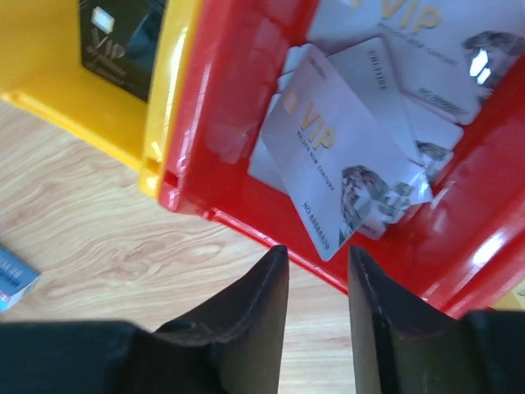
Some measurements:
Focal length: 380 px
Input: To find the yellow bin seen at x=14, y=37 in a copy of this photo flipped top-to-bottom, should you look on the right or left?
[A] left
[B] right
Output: A
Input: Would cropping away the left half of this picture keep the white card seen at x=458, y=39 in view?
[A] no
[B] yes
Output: B
